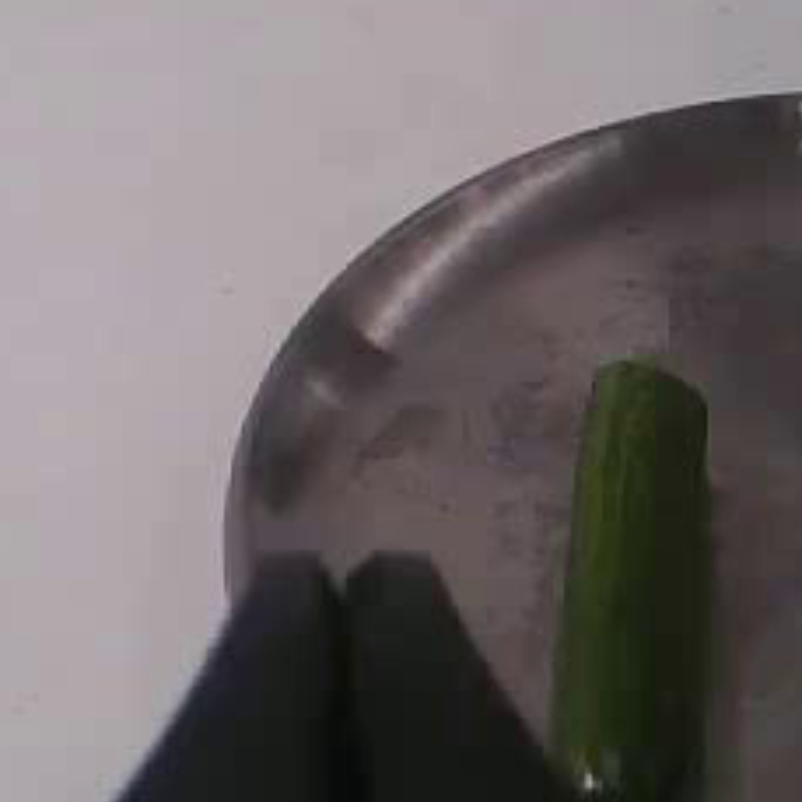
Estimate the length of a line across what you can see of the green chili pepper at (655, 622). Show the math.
Real span ≈ 2.5 cm
Edges: (561, 616), (708, 626)
Apparent span = sqrt((708 - 561)^2 + (626 - 616)^2) = 147 px
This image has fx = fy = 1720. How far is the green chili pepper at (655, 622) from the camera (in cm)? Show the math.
Distance = focal length * real span / apparent span = 1720 * 2.5 / 147 = 29.3 cm
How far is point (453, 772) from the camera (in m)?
0.086
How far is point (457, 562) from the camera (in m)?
0.317
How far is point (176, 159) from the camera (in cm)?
45.6
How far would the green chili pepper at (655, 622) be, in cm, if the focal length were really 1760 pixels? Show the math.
Distance = focal length * real span / apparent span = 1760 * 2.5 / 147 = 29.9 cm
